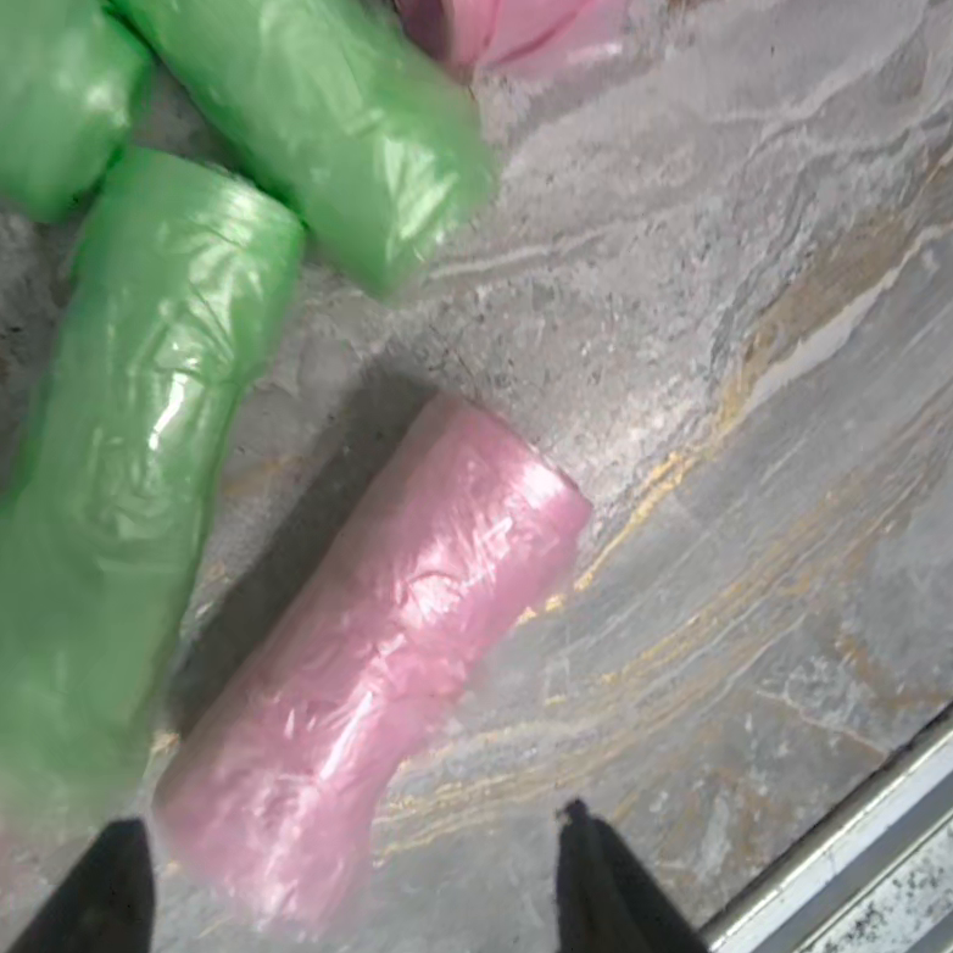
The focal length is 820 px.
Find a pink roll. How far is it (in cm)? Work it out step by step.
Position in the image: (449, 555)
Endpoints: (218, 886), (532, 450)
Size in pixels = √((532 − 218)² + (886 − 450)²) = 537 px
Real size ≈ 9.7 cm
Distance = focal length × real size ÷ size in pixels = 820 × 9.7 ÷ 537 = 14.8 cm
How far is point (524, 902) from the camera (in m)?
0.197
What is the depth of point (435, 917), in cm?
19.5
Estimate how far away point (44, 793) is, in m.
0.144
